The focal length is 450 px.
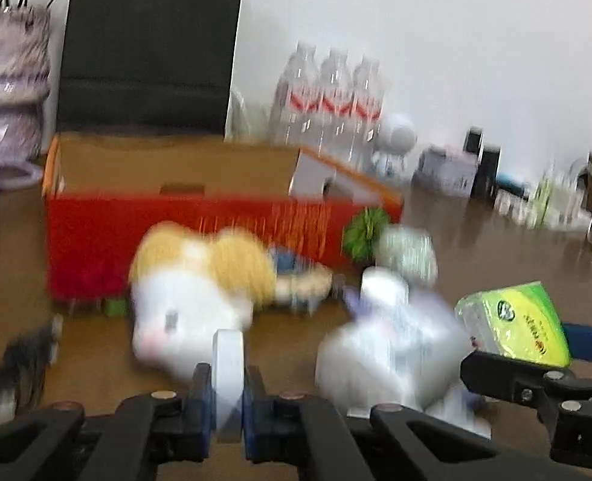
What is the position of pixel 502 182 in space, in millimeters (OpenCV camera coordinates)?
(461, -130, 925)

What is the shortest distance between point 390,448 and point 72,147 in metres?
0.508

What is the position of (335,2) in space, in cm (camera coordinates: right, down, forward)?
(8.5, -43.4, 74.4)

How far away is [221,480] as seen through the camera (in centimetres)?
19.0

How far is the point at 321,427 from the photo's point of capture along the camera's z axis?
0.088 meters

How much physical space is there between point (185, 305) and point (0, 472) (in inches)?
7.35

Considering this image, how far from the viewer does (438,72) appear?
2.842 feet

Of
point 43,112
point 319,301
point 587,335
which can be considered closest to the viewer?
point 587,335

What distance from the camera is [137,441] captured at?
0.075 meters

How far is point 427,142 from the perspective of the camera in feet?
3.032

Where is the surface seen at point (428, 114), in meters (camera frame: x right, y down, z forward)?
(0.283, -0.263, 0.899)

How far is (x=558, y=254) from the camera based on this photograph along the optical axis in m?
0.668

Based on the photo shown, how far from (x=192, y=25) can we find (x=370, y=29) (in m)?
0.360

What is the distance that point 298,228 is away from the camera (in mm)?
393

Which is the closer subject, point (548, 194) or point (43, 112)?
point (43, 112)

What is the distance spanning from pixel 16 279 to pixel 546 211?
35.72 inches

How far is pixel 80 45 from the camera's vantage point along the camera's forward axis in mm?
545

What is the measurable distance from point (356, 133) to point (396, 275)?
0.484 meters

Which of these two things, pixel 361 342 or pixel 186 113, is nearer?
pixel 361 342

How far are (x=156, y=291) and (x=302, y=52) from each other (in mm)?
606

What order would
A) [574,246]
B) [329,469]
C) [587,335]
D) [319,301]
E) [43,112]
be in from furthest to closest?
[574,246] > [43,112] > [319,301] > [587,335] > [329,469]

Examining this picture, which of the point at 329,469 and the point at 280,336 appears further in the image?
the point at 280,336

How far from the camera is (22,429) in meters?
0.074
